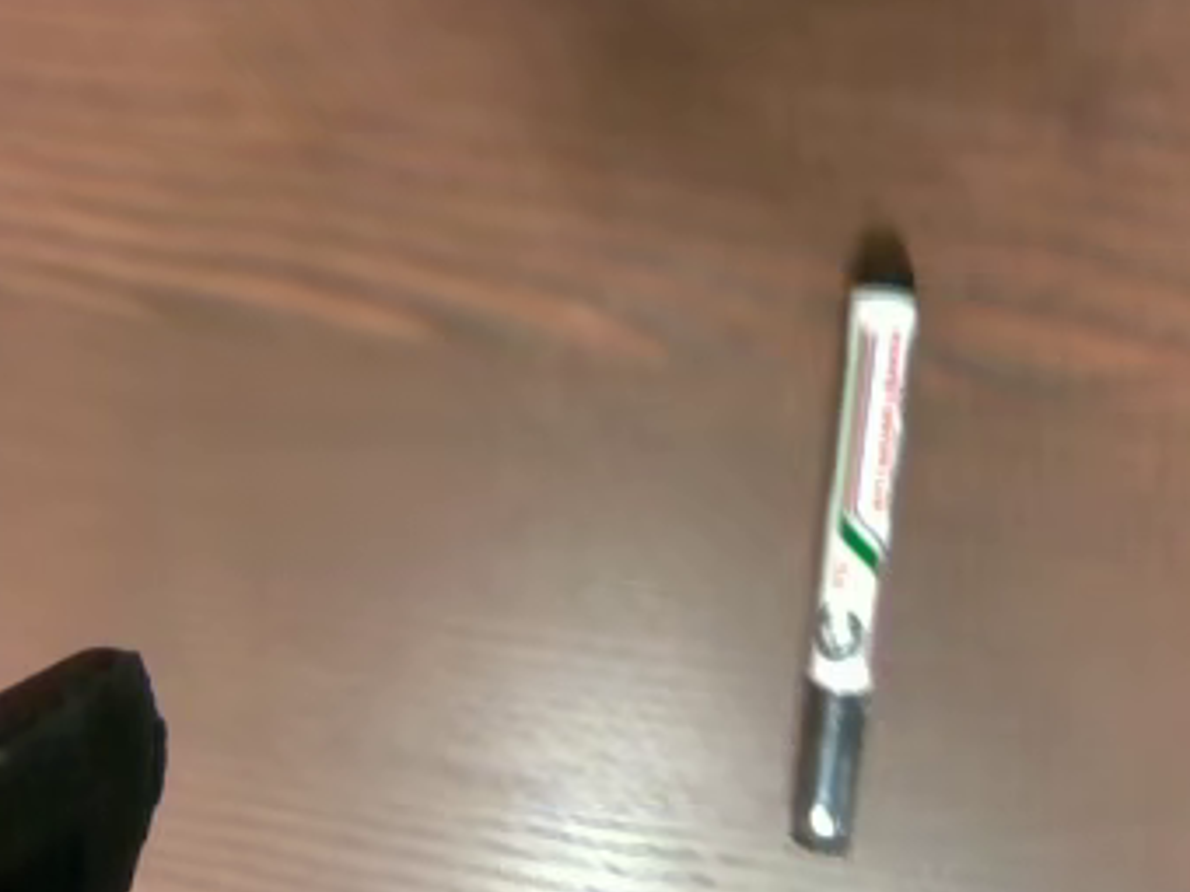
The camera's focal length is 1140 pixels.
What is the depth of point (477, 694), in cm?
28.7
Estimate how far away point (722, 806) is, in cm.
28.1
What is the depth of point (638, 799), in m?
0.282
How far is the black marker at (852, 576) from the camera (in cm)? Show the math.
Actual size ~ 15.0 cm
Endpoints: (822, 852), (890, 240)
Size in the image = sqrt((890 - 822)**2 + (852 - 240)**2) = 616 px
Distance = focal length * actual size / size in the image = 1140 * 15.0 / 616 = 27.8 cm
